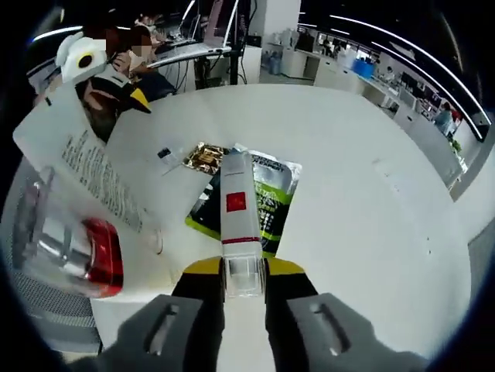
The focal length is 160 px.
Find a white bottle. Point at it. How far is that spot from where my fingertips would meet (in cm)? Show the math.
Where the fingertips would meet: pixel (259, 251), depth ≈ 12.8 cm
White bottle: pixel (238, 225), depth ≈ 11.0 cm
Forward = object depth − fingertip depth = 11.0 − 12.8 = -1.8 cm
Right of the fingertips ≈ -1.6 cm
Down from the fingertips ≈ -2.8 cm
Straight-line distance = √(forward² + right² + down²) = √((-1.8)² + (-1.6)² + (-2.8)²) = 3.7 cm
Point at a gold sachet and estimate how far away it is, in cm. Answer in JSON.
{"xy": [204, 156], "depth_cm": 25.6}
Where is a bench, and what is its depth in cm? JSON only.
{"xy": [363, 201], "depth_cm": 22.3}
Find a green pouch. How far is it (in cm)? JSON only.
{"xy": [271, 203], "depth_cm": 20.9}
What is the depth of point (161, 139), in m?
0.282
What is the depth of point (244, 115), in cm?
34.5
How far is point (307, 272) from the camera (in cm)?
15.9
